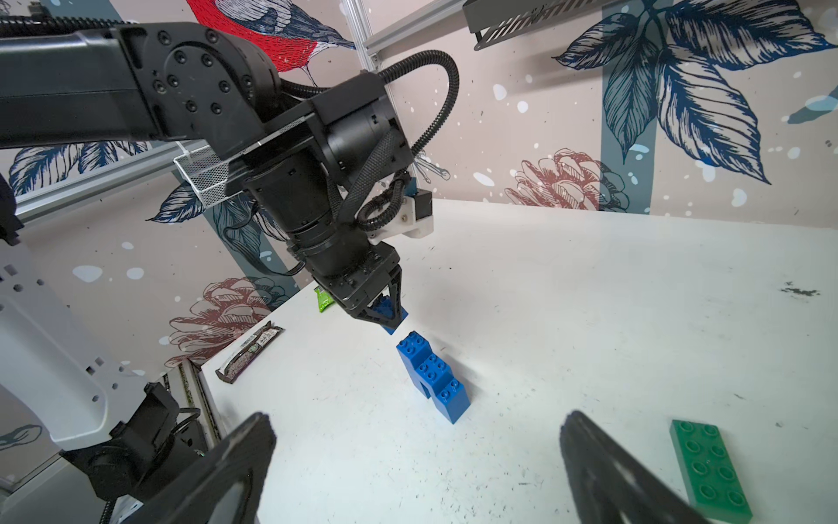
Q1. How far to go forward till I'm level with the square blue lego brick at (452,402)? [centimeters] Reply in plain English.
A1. The remaining forward travel before the fingers are even with the square blue lego brick at (452,402) is 17.4 centimeters.

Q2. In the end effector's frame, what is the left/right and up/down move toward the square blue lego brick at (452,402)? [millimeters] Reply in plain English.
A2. Aligning the claw with the square blue lego brick at (452,402) in the end effector's frame takes 39 millimeters to the right and 204 millimeters down.

